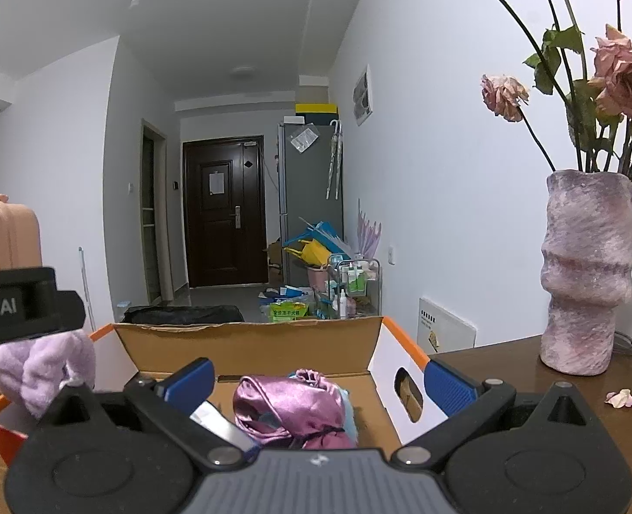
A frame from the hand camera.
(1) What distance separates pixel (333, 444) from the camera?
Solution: 165 mm
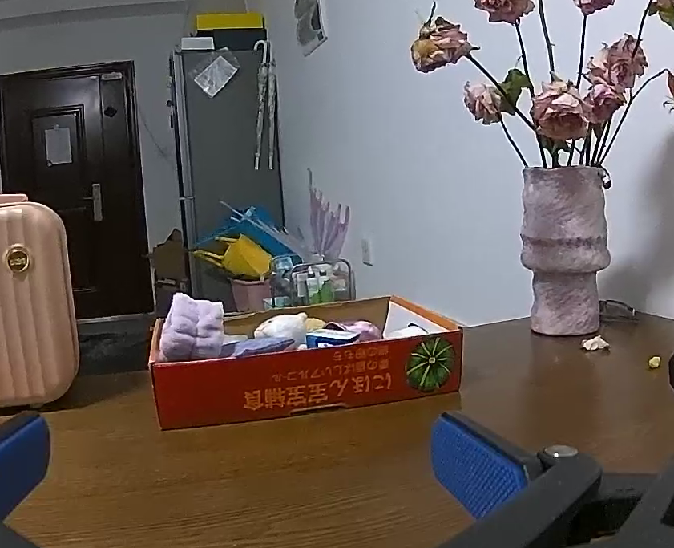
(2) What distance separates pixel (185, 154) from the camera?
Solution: 3091 mm
